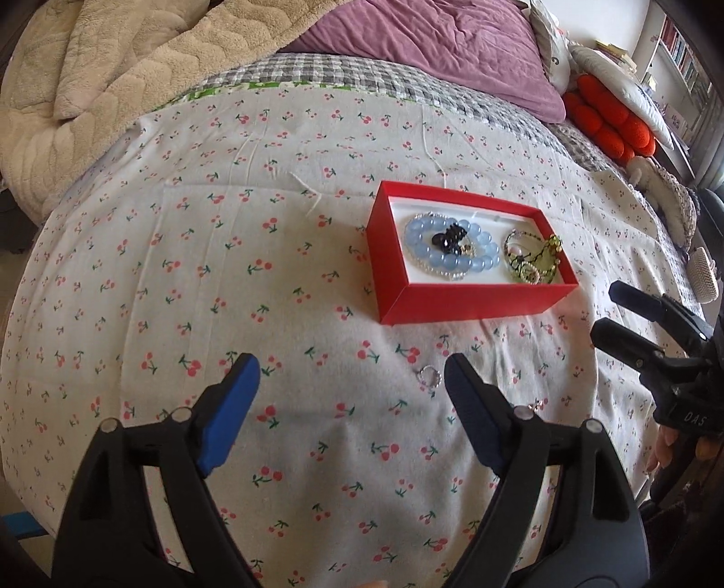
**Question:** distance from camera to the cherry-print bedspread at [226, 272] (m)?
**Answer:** 0.197 m

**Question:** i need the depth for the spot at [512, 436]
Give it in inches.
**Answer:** 2.5 in

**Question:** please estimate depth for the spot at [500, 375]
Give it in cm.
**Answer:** 19.5 cm

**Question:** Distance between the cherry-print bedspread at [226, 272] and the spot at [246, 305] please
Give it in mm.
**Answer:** 33 mm

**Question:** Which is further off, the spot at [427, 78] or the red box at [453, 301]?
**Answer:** The spot at [427, 78]

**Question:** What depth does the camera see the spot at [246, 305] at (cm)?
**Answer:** 18.6 cm

